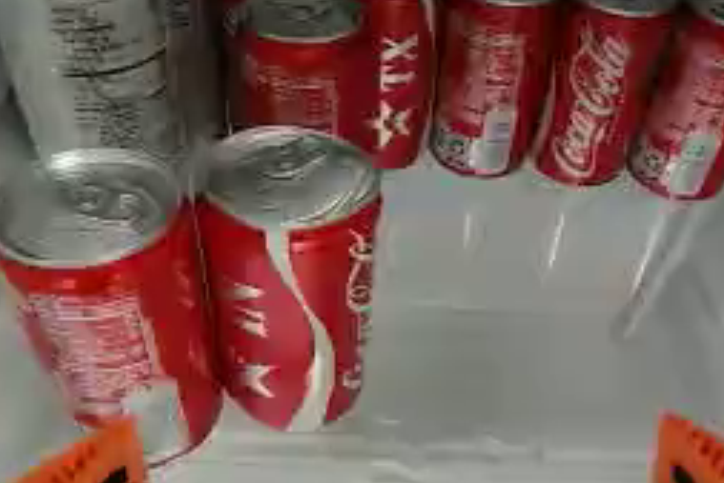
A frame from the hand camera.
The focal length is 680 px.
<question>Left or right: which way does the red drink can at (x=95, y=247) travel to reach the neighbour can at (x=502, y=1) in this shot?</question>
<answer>right</answer>
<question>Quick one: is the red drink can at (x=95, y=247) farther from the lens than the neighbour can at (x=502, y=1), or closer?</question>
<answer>closer</answer>
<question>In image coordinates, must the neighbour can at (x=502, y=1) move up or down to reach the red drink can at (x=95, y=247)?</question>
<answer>down</answer>
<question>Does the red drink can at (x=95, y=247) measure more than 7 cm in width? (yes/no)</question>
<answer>no</answer>
